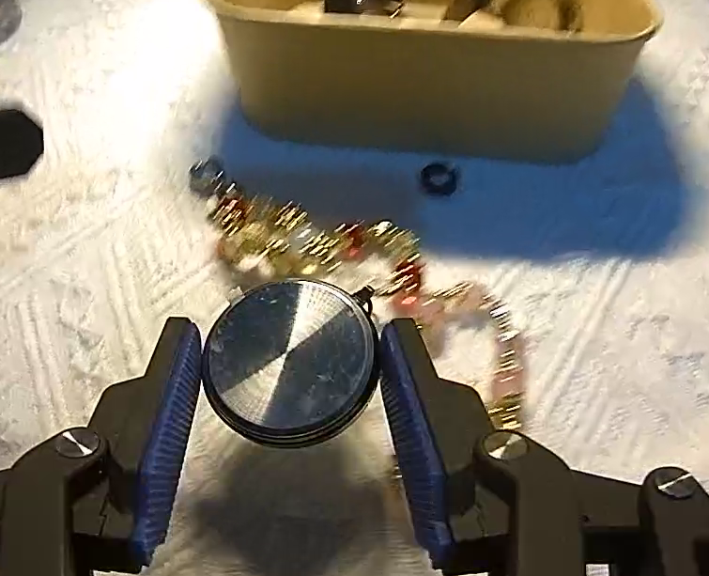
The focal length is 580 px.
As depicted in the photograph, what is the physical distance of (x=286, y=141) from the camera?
20.8 cm

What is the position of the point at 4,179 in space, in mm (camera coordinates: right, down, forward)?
(-82, -23, 116)

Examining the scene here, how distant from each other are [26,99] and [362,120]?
0.162 metres

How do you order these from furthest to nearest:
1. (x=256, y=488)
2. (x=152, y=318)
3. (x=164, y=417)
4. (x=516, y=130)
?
(x=516, y=130) → (x=152, y=318) → (x=256, y=488) → (x=164, y=417)

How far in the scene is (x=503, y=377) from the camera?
0.152 m

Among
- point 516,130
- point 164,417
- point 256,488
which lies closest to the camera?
point 164,417

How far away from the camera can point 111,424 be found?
0.279 ft

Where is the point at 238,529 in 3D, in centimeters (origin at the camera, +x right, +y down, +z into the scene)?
(-2.6, 5.9, 12.9)

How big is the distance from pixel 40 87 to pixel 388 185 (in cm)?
17.5

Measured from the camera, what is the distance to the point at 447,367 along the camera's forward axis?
154 millimetres

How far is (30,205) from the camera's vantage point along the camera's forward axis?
0.619ft

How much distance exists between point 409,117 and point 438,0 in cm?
10.4

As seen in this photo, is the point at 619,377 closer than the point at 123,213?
Yes

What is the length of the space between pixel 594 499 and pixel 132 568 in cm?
6.6

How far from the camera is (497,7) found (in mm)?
229

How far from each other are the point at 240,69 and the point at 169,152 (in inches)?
1.71

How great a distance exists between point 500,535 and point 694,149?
0.194 m

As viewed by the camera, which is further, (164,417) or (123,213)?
(123,213)

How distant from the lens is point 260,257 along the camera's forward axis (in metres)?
0.174

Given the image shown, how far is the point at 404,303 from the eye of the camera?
165 millimetres

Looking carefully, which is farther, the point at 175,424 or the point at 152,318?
the point at 152,318

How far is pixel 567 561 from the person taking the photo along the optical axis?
0.061 metres

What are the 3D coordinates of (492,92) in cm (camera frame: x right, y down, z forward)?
(4.5, -6.0, 17.3)
